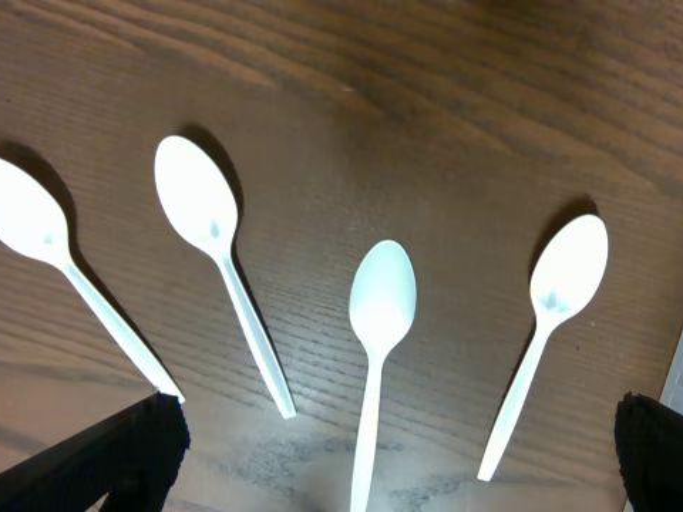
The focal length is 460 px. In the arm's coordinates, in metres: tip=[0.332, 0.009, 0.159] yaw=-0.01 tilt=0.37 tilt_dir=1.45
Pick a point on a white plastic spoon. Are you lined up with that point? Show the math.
White plastic spoon: at (383, 292)
Going straight down, the gripper lands at: (379, 291)
Gap right in the picture ≈ 0.002 m
Gap up in the picture ≈ 0.000 m
Picture right, in the arm's axes = (cos(yaw), sin(yaw)) = (cos(-0.01), sin(-0.01)) = (1.000, -0.010)
Picture up, in the arm's axes = (-sin(yaw), cos(yaw)) = (0.010, 1.000)
Move = gap right × picture right + gap up × picture up = 0.002 × (1.000, -0.010) + 0.000 × (0.010, 1.000) = (0.002, 0.000) m
Target = tip + move = (0.332, 0.009) + (0.002, 0.000) = (0.334, 0.009) m
Distance to move = √(0.002² + 0.000²) = 0.002 m
Lined up (within 0.02 m)? 0.002 < 0.02, so yes
